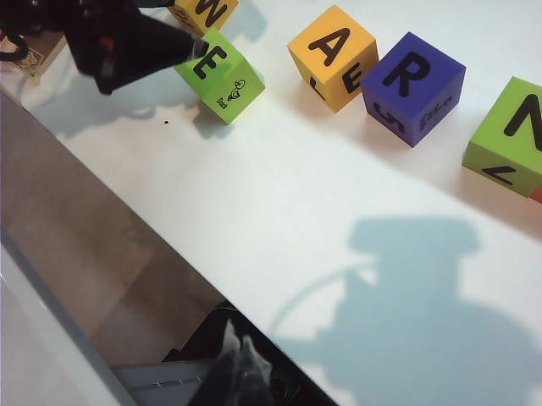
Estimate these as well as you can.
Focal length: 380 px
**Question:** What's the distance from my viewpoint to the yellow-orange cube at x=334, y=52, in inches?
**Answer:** 11.6

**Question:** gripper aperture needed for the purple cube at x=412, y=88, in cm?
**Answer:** 6.7

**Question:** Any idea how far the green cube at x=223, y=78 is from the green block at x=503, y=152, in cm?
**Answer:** 21.8

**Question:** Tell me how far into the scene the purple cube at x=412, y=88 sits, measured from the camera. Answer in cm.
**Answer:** 26.8

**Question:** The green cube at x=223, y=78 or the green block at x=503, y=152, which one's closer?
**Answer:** green block

